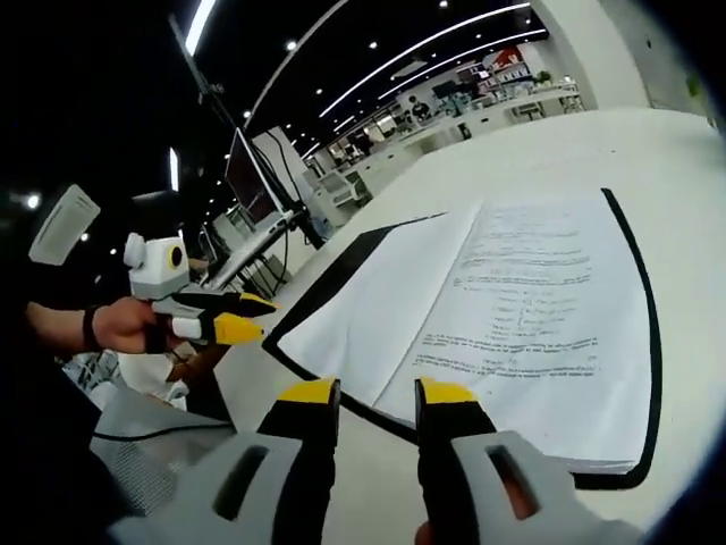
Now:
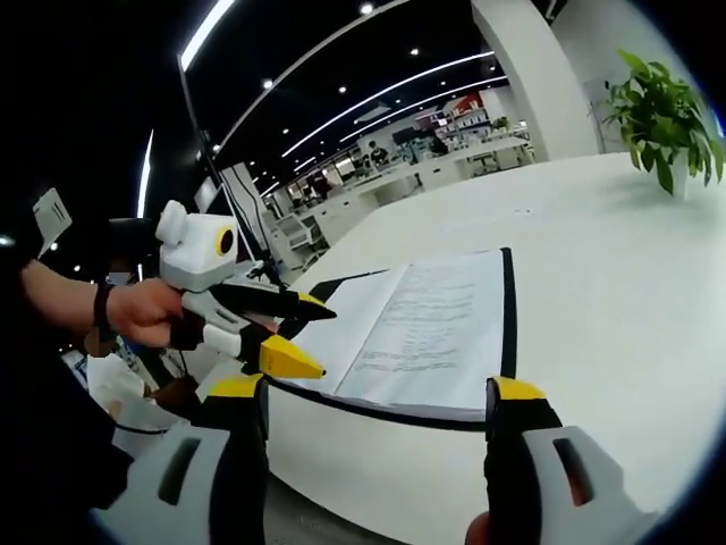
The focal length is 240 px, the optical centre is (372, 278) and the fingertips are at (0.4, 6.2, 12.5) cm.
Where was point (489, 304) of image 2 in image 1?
[616, 264]
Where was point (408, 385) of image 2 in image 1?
[514, 405]
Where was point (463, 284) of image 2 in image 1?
[566, 231]
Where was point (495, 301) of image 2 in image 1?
[620, 258]
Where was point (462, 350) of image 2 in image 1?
[598, 342]
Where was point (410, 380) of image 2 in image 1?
[515, 397]
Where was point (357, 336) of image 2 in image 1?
[417, 305]
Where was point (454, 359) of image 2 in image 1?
[588, 360]
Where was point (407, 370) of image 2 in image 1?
[506, 375]
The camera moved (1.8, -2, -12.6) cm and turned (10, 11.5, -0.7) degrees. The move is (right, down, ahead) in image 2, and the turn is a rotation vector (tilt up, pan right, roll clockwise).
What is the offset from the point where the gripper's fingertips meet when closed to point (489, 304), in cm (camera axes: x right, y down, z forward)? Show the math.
In image 1: (616, 264)
Lens distortion: too large to triangulate
Depth: about 27.9 cm
Right of the camera: about 14.9 cm
Down from the camera: about 3.4 cm
Offset = (right, down, depth) - fingertips = (14.9, 3.4, 27.9) - (0.4, 6.2, 12.5) = (14.5, -2.8, 15.4) cm
Between the fingers? no
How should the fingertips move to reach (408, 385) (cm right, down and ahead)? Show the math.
In image 1: (514, 405)
Lens distortion: too large to triangulate
Depth: about 23.0 cm
Right of the camera: about 3.8 cm
Down from the camera: about 11.1 cm
Offset = (right, down, depth) - fingertips = (3.8, 11.1, 23.0) - (0.4, 6.2, 12.5) = (3.4, 4.9, 10.5) cm
Between the fingers? no
